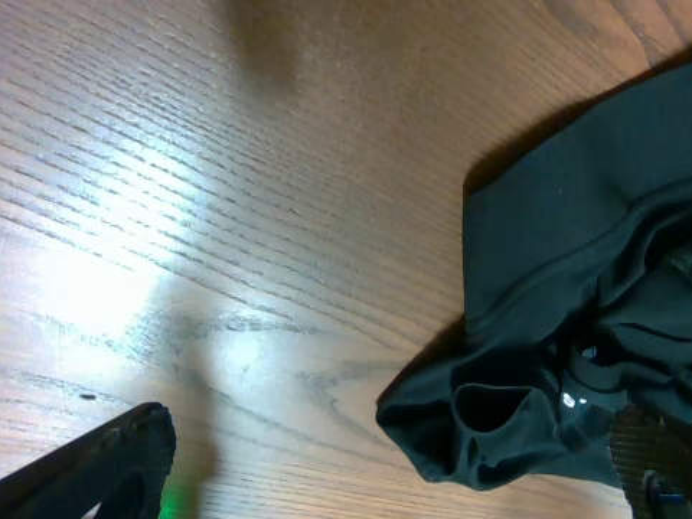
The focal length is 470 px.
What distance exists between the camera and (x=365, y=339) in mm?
257

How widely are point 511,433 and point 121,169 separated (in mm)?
247

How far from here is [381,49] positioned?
0.618 feet

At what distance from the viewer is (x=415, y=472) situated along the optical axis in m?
0.320

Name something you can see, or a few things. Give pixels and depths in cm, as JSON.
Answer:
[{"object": "shirt", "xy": [622, 304], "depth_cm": 25.3}]

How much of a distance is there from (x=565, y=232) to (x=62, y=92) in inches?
8.93

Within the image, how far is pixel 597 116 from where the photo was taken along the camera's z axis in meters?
0.213

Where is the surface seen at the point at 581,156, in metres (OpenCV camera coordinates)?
(0.116, -0.051, 0.219)

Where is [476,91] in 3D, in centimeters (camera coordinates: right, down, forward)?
(5.8, -7.4, 20.2)

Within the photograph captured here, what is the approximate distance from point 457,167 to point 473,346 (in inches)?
4.14

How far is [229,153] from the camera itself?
0.199 meters

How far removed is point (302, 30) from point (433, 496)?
0.315m

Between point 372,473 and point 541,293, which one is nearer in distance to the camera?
point 541,293

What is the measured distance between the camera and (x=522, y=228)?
0.229 metres

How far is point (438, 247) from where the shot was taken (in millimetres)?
237

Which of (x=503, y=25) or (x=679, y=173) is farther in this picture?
(x=679, y=173)

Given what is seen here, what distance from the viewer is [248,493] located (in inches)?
11.79

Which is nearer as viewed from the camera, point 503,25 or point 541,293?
point 503,25
